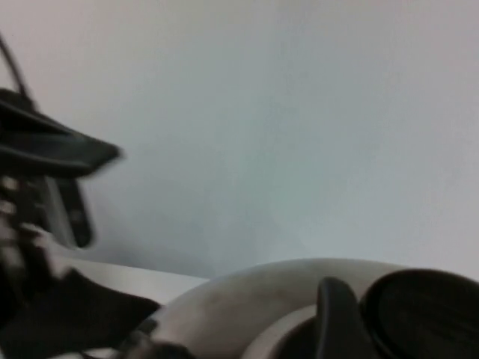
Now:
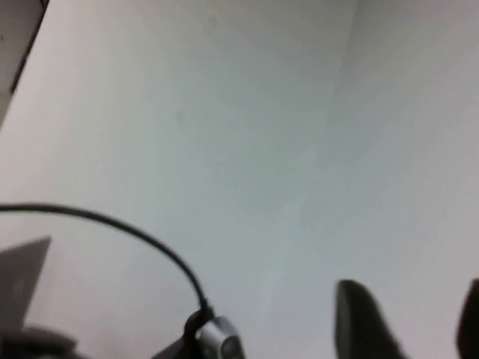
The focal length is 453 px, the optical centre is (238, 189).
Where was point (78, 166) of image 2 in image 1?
out of view
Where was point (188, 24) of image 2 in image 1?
out of view
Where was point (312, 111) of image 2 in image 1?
out of view
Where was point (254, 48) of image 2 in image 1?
out of view
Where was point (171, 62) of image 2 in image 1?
out of view
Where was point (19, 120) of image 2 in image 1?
out of view
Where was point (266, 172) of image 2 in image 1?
out of view
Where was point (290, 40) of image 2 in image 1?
out of view
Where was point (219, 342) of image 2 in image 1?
moved
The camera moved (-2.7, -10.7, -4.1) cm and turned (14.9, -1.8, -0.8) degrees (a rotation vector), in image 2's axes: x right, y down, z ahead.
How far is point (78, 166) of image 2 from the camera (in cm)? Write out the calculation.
Match in image 1: out of view, so can't triangulate
Depth ≈ 82.4 cm
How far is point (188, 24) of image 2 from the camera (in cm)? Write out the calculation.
Match in image 1: out of view, so can't triangulate
Depth ≈ 88.7 cm
